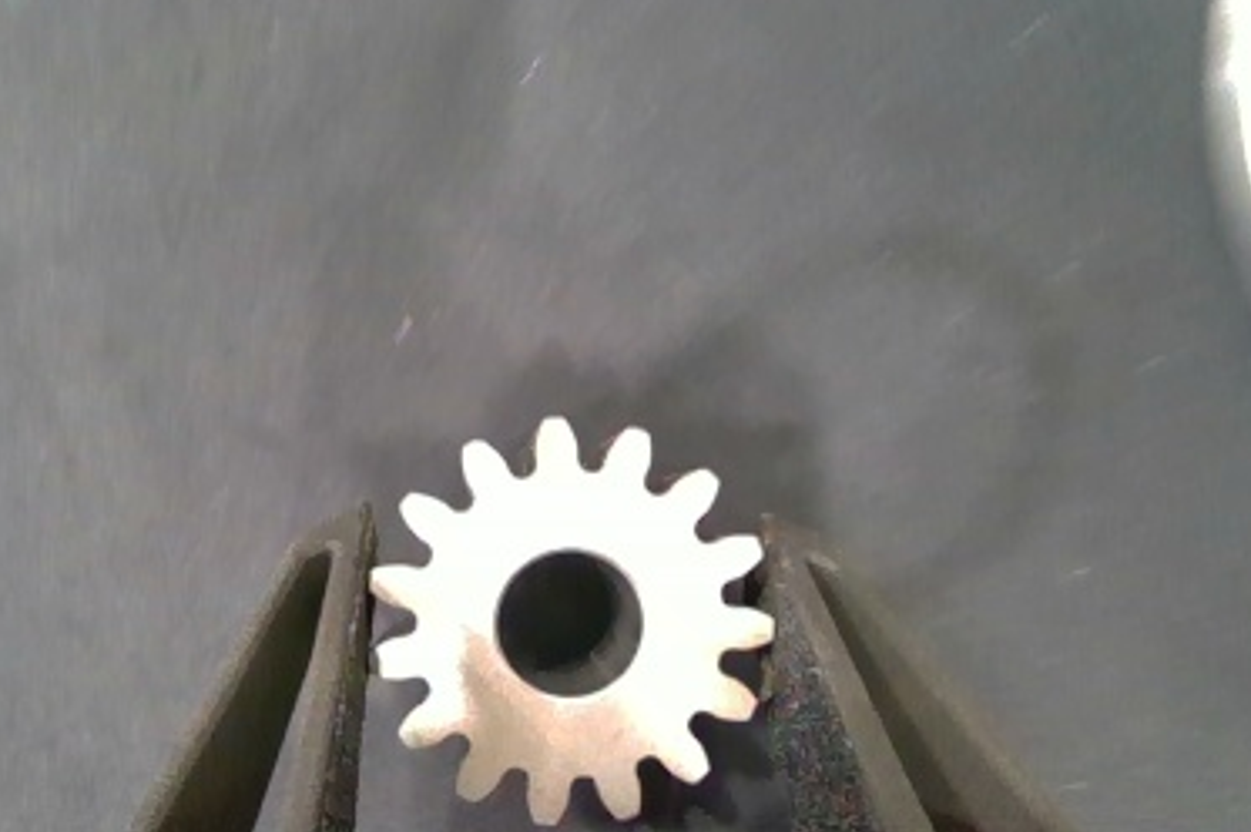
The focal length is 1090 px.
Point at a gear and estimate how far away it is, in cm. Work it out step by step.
Location: (628, 582)
Edges: (557, 420), (587, 775)
Size in the image = sqrt((587 - 557)**2 + (775 - 420)**2) = 356 px
True size ~ 4.0 cm
Distance from the camera = focal length * true size / size in the image = 1090 * 4.0 / 356 = 12.2 cm
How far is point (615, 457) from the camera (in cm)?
12.4
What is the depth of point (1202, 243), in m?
0.138
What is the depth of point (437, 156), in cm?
14.2
